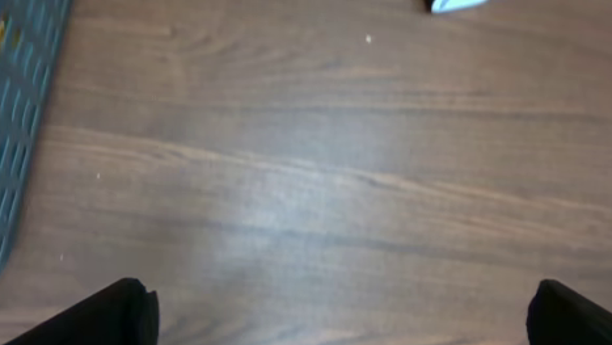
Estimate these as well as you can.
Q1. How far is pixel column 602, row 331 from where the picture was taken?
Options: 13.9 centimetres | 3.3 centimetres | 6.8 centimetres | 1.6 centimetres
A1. 6.8 centimetres

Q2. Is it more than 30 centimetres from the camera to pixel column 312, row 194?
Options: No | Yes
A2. Yes

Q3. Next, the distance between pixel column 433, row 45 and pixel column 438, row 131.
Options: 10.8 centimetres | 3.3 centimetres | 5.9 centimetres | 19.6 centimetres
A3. 10.8 centimetres

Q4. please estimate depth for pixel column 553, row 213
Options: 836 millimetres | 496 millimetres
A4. 496 millimetres

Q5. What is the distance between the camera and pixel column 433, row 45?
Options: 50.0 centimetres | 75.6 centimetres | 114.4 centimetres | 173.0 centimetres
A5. 50.0 centimetres

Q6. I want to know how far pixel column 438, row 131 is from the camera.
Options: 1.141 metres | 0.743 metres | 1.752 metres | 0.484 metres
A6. 0.484 metres

